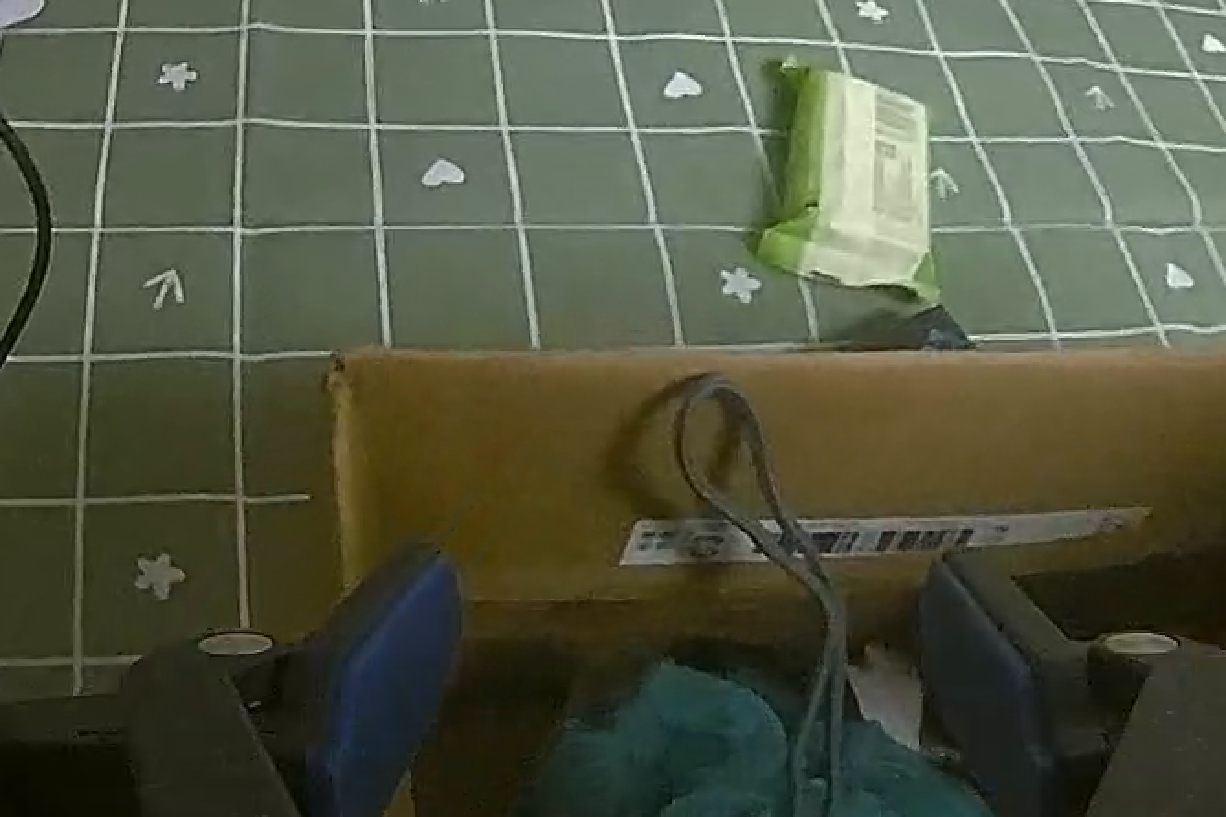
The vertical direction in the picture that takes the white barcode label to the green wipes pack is up.
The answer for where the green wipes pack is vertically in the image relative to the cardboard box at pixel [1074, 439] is up.
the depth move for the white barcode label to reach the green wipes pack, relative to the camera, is farther
